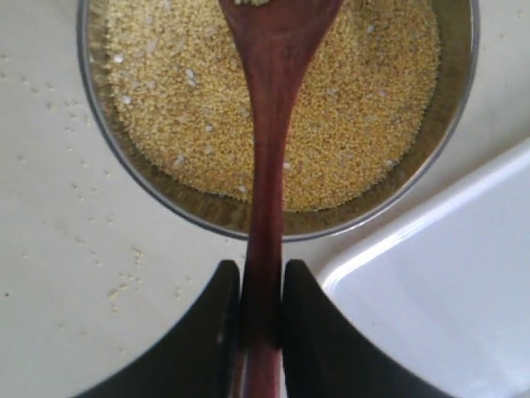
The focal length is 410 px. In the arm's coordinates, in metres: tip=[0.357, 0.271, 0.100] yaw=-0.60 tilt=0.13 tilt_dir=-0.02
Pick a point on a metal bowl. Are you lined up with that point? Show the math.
Metal bowl: at (225, 215)
Where the gripper would land: (261, 289)
Error right in the picture ≈ -0.008 m
Error up in the picture ≈ 0.005 m
Picture right, in the arm's axes = (cos(yaw), sin(yaw)) = (cos(-0.60), sin(-0.60)) = (0.825, -0.565)
Picture up, in the arm's axes = (-sin(yaw), cos(yaw)) = (0.565, 0.825)
Move = error right · picture right + error up · picture up = -0.008 · (0.825, -0.565) + 0.005 · (0.565, 0.825) = (-0.004, 0.009) m
Goal = tip + move = (0.357, 0.271) + (-0.004, 0.009) = (0.353, 0.280) m
Length of the move = √((-0.004)² + 0.009²) = 0.010 m
Lined up (within 0.02 m)? 0.010 < 0.02, so yes
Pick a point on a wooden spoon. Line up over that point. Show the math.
Wooden spoon: at (278, 35)
Where the gripper would land: (261, 289)
Error right in the picture ≈ 0.005 m
Error up in the picture ≈ 0.071 m
Picture right, in the arm's axes = (cos(yaw), sin(yaw)) = (cos(-0.60), sin(-0.60)) = (0.825, -0.565)
Picture up, in the arm's axes = (-sin(yaw), cos(yaw)) = (0.565, 0.825)
Move = error right · picture right + error up · picture up = 0.005 · (0.825, -0.565) + 0.071 · (0.565, 0.825) = (0.044, 0.056) m
Goal = tip + move = (0.357, 0.271) + (0.044, 0.056) = (0.401, 0.327) m
Length of the move = √(0.044² + 0.056²) = 0.071 m
Already lined up (within 0.02 m)? 0.071 ≥ 0.02, so no
